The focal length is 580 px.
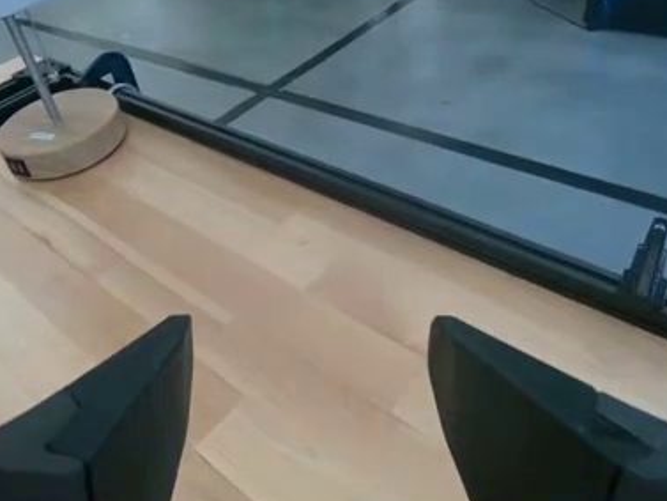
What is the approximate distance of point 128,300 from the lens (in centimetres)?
44.4

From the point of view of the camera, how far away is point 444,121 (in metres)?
2.211

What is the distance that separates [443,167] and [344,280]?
1632mm

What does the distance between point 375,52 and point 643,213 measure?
54.65 inches

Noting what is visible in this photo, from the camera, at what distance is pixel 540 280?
0.430m

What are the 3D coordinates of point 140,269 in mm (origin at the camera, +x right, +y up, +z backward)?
(-163, -16, -469)

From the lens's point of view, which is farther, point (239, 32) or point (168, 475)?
point (239, 32)

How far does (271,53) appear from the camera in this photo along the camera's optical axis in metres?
2.735

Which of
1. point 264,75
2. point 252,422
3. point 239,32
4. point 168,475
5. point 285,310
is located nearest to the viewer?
point 168,475

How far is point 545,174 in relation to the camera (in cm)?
194.4

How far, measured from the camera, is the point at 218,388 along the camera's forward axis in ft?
1.247

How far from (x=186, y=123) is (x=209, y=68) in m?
2.225

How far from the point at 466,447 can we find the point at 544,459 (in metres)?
0.021

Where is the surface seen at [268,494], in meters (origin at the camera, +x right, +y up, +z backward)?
(-0.038, -0.140, -0.327)

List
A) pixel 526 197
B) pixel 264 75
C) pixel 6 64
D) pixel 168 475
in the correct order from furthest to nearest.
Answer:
pixel 264 75 > pixel 526 197 > pixel 6 64 > pixel 168 475

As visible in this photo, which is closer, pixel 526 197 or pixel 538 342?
pixel 538 342

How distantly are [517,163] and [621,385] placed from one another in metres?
1.725

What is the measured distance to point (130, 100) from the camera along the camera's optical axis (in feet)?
2.141

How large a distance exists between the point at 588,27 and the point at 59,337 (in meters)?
2.832

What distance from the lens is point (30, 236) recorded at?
20.14 inches

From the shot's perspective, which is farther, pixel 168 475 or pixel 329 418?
pixel 329 418

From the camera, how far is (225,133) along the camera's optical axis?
0.589m

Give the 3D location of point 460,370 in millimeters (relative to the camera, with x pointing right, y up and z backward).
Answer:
(20, -20, -97)
